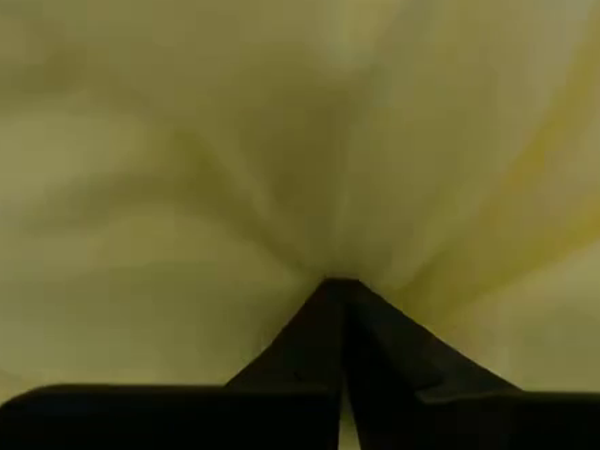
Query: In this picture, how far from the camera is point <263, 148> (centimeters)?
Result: 10.0 centimeters.
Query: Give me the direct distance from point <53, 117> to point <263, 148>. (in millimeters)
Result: The distance is about 46 millimeters.
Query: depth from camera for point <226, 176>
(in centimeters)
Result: Estimated at 10.1 centimeters.
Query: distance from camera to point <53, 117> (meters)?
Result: 0.093 meters, roughly.
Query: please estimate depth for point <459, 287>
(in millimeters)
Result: 113 millimeters from the camera.
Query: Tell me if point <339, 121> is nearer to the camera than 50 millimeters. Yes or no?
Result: no
